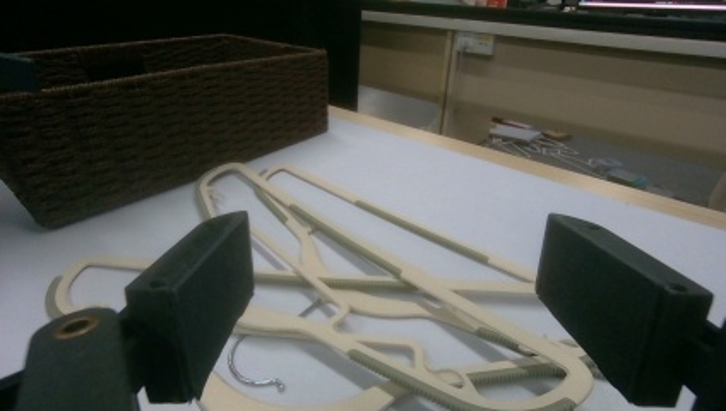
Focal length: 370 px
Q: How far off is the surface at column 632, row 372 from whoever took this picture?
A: about 7.1 cm
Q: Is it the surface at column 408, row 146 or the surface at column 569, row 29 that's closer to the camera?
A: the surface at column 408, row 146
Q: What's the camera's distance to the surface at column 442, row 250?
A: about 33.2 cm
